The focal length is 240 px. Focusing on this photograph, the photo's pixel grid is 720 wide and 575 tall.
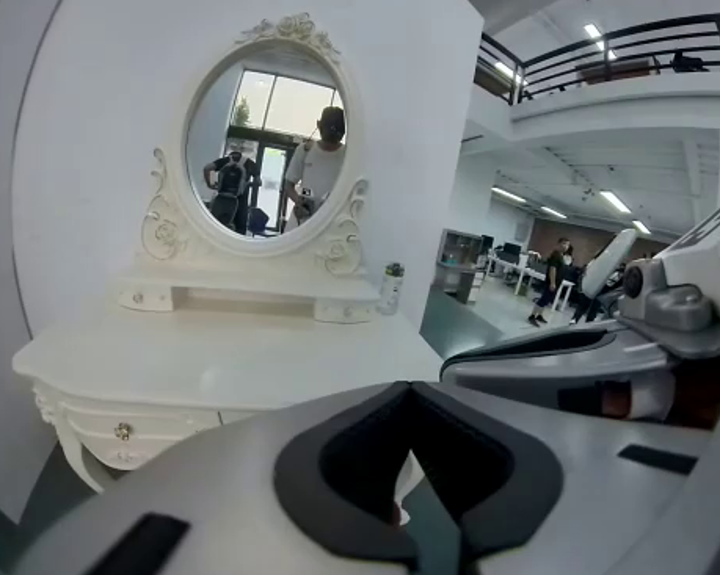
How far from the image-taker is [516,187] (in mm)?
3965

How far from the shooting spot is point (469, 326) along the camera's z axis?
8.912 feet

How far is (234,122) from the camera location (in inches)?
21.90

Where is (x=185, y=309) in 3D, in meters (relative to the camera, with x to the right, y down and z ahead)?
(-0.471, 0.063, 0.591)

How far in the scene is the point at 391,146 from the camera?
2.169 ft

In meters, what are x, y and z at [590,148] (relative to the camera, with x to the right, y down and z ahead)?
(2.966, -1.850, 1.902)

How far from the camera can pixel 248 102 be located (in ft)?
1.780

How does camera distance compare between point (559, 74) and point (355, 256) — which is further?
point (559, 74)

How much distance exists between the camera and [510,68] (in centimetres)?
199.6

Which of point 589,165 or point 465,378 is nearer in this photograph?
point 465,378

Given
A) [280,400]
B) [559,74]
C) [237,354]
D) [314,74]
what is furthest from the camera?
[559,74]

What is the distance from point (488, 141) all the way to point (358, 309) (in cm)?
331.1

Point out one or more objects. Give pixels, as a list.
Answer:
- oval mirror (269, 137)
- drawer (126, 431)

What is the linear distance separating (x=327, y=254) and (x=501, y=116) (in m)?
2.996

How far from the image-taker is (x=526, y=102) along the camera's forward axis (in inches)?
73.63

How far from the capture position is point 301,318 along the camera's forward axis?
2.184ft

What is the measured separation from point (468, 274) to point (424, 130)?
365.2cm

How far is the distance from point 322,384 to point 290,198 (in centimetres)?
51.0
